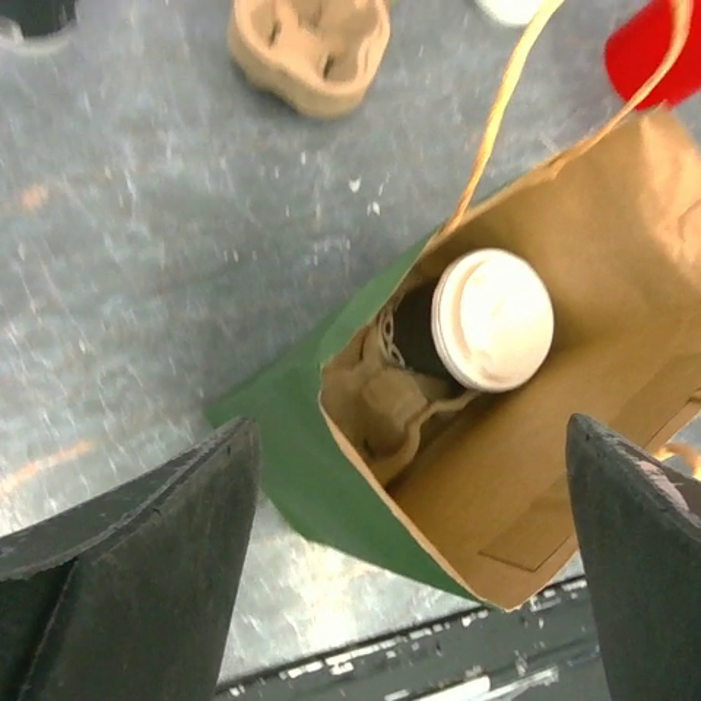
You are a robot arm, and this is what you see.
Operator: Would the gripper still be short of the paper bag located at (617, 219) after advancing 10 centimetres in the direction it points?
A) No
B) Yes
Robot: B
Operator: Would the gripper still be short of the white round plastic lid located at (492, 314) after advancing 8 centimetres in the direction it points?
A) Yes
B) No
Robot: A
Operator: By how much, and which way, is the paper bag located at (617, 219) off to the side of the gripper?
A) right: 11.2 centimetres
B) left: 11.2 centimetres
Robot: A
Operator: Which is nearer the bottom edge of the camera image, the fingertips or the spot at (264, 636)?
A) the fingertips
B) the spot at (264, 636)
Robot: B
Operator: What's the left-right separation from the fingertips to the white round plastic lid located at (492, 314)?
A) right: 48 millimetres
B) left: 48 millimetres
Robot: A
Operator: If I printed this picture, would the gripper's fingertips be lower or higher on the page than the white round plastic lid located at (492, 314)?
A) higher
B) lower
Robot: B
